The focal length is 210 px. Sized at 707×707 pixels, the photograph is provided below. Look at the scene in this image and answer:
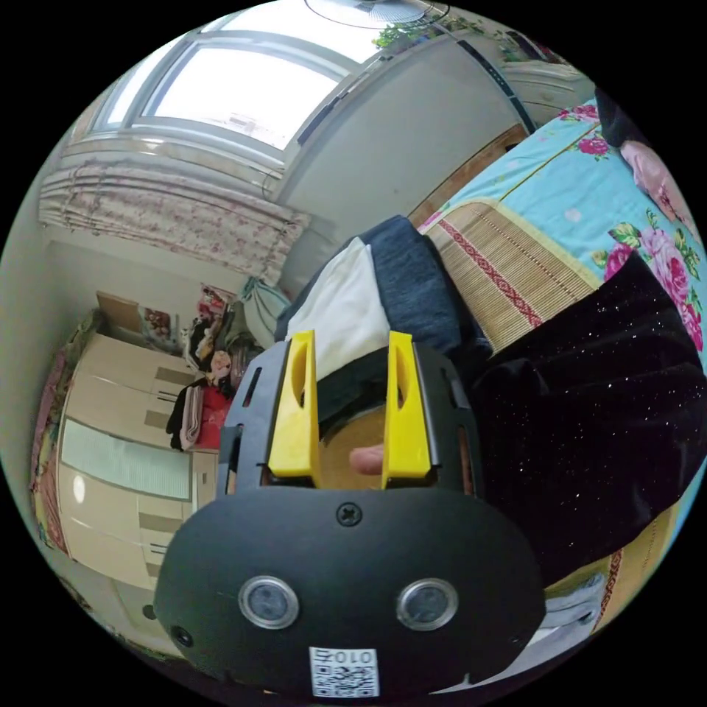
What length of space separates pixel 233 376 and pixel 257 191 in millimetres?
1221

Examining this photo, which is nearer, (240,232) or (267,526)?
(267,526)

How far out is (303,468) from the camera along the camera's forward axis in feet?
0.198

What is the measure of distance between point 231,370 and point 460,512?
5.127 ft

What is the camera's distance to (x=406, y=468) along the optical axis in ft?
0.199

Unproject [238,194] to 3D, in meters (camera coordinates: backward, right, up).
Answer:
(-0.798, -0.640, 0.911)

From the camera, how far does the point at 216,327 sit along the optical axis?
134.0 centimetres

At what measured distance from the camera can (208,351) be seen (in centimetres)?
129.0

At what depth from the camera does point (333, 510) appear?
0.149 feet

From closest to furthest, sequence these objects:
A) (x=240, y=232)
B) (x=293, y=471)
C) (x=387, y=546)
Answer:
1. (x=387, y=546)
2. (x=293, y=471)
3. (x=240, y=232)

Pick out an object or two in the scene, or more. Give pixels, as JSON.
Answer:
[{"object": "floral sheet", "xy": [611, 191]}]

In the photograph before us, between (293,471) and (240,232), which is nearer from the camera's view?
(293,471)

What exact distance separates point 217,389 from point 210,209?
118.6 centimetres

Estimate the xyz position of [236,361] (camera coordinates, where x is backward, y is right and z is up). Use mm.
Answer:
(-1302, -826, 9)

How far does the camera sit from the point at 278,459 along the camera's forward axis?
6.2cm

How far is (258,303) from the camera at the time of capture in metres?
1.175

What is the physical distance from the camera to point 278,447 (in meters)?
0.065

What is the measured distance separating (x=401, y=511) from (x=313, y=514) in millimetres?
23
